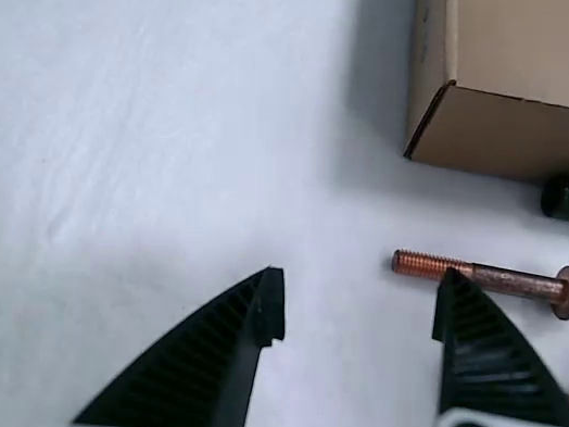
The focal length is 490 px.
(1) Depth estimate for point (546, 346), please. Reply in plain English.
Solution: The depth of point (546, 346) is 0.183m.
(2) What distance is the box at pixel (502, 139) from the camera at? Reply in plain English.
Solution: The camera's distance to the box at pixel (502, 139) comes out to 0.193m.
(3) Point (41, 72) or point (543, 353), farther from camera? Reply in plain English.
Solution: Of point (41, 72) and point (543, 353), the one with the larger depth is point (41, 72).
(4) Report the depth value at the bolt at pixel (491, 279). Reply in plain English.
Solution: The bolt at pixel (491, 279) sits 0.182m from the camera.
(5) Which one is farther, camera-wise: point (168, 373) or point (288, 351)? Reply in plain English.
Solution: Of point (168, 373) and point (288, 351), the camera is farther from point (288, 351).
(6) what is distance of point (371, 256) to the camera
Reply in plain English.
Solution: Along the camera's viewing axis, point (371, 256) is 0.195m out.
